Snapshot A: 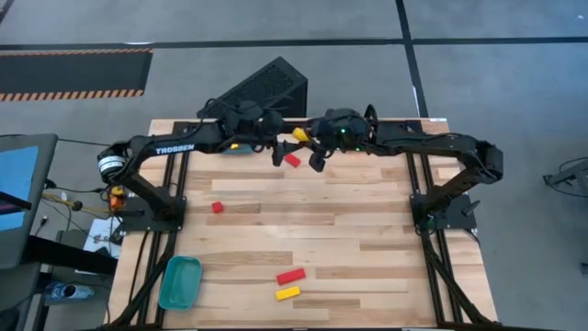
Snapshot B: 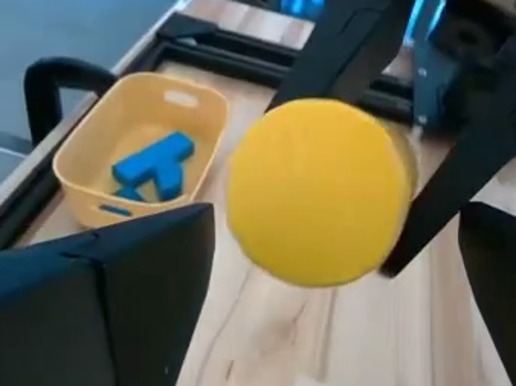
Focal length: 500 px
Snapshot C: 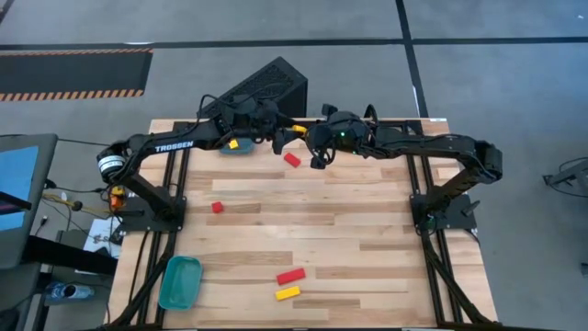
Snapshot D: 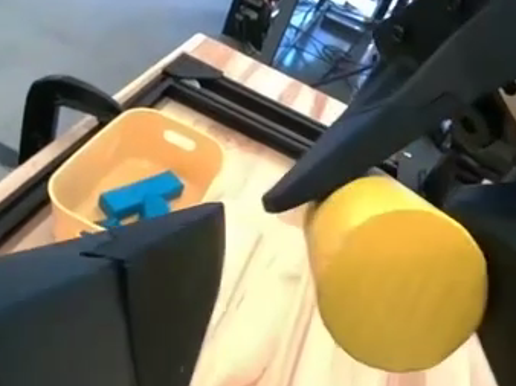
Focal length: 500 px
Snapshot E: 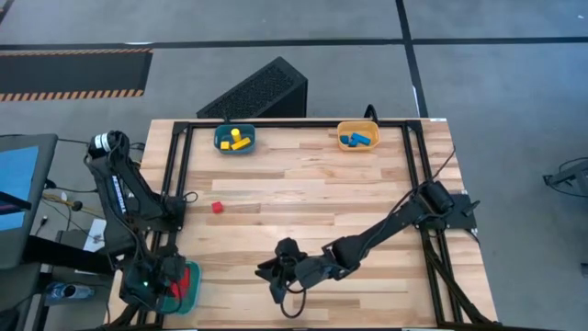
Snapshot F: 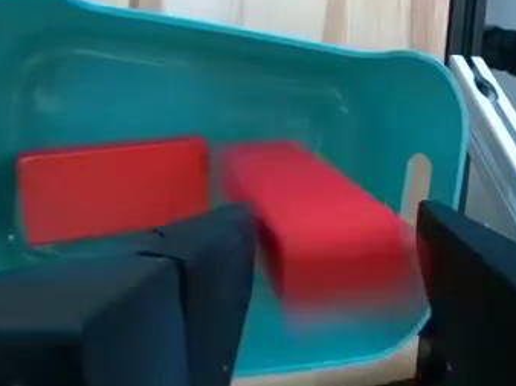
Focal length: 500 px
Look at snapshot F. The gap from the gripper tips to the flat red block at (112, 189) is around 9.3 cm.
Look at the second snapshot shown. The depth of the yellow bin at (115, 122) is 44.5 cm.
